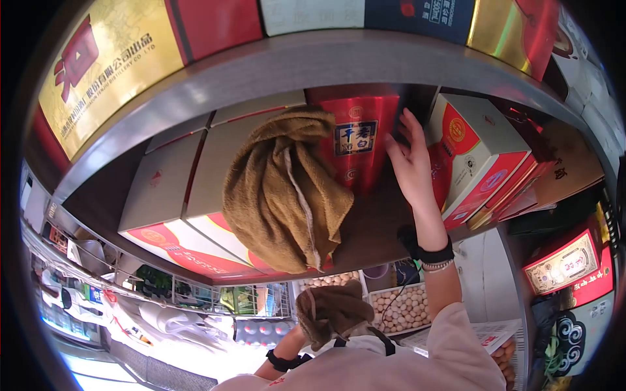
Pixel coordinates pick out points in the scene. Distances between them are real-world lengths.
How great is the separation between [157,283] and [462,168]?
26.18 inches

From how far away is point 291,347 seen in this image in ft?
1.077

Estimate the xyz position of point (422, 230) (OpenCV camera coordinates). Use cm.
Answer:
(14.0, 4.1, 26.8)

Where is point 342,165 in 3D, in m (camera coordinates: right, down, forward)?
(0.028, -0.065, 0.361)

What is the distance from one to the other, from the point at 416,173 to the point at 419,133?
2.44 inches

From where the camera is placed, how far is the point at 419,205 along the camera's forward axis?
0.821 ft

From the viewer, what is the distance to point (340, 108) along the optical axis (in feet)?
0.848

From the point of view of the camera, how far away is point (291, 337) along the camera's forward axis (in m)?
0.333

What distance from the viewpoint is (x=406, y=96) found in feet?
1.173

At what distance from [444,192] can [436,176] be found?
3.2cm

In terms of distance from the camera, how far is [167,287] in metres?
0.333

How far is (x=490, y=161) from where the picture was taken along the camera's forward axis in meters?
0.188

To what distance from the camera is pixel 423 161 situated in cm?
24.1

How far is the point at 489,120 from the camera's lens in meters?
0.214

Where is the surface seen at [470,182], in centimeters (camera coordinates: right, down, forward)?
(20.4, -2.7, 23.2)
